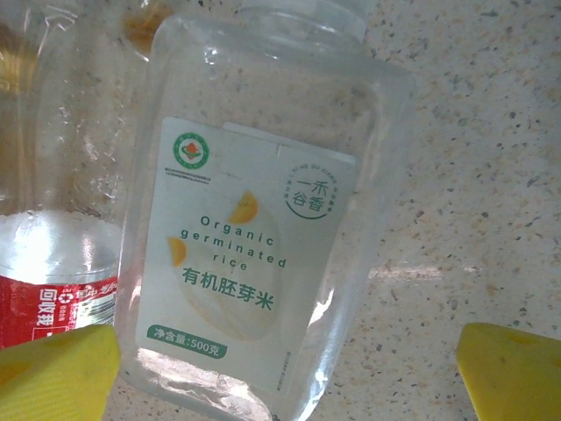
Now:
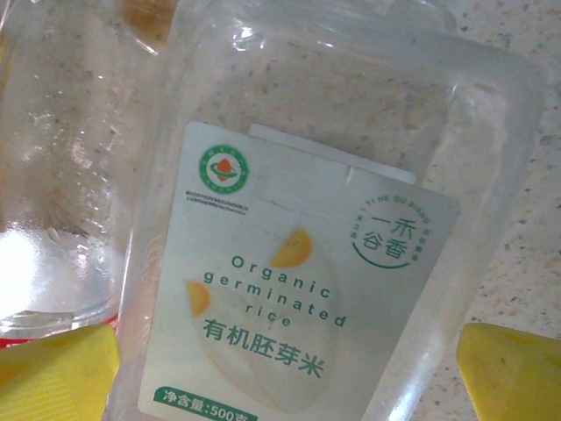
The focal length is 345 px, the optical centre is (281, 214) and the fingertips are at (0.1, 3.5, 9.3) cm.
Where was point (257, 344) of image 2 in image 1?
[223, 286]
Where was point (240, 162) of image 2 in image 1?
[202, 145]
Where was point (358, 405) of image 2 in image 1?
[300, 331]
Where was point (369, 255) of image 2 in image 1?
[298, 210]
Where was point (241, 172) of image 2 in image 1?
[203, 152]
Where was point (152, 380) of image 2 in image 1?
[145, 319]
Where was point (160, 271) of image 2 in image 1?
[148, 231]
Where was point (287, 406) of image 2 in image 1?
[249, 336]
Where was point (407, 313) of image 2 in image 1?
[328, 252]
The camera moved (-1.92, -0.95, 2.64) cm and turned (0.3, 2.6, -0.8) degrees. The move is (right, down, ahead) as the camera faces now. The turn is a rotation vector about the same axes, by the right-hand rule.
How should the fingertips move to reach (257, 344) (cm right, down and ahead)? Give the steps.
Match in image 1: (223, 286)
Lens distortion: small
Without the rotation = (223, 286) rotated by (-0.3, -2.6, 0.8) degrees = (206, 288)
Shift in y = 288 − 344 = -56 px
Pixels from centre = 288 − 214 = 74 px
Depth = (focal length × move down − pixels from centre × move ahead) ÷ shift = (345 × (-0.95) − 74 × 2.64) ÷ (-56) = (-327.75 − 195.36) ÷ (-56) = -523.11 ÷ (-56) = 9.3 cm
Right of the camera = (x − centre x) × depth ÷ focal length = (257 − 281) × 9.3 ÷ 345 = -0.6 cm
Down from the camera = (y − centre y) × depth ÷ focal length = (344 − 214) × 9.3 ÷ 345 = 3.5 cm
From the fingertips = (right, down, depth) − fingertips = (-0.6, 3.5, 9.3) − (0.1, 3.5, 9.3) = (-0.7, 0.0, 0.0) cm
Would the fingertips close on that exact spot? yes
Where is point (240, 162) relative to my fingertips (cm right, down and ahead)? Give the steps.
Match in image 1: (202, 145)
Lens distortion: small
Without the rotation = (202, 145) rotated by (-0.3, -2.6, 0.8) degrees = (186, 145)
Shift in x = 186 − 240 = -54 px
Pixels from centre = 186 − 281 = -95 px
Depth = (focal length × move right − pixels from centre × move ahead) ÷ shift = (345 × (-1.92) − (-95) × 2.64) ÷ (-54) = (-662.4 − (-250.8)) ÷ (-54) = -411.6 ÷ (-54) = 7.6 cm
Right of the camera = (x − centre x) × depth ÷ focal length = (240 − 281) × 7.6 ÷ 345 = -0.9 cm
Down from the camera = (y − centre y) × depth ÷ focal length = (162 − 214) × 7.6 ÷ 345 = -1.1 cm
From the fingertips = (right, down, depth) − fingertips = (-0.9, -1.1, 7.6) − (0.1, 3.5, 9.3) = (-1.0, -4.6, -1.7) cm
Would the fingertips close on that exact spot? no
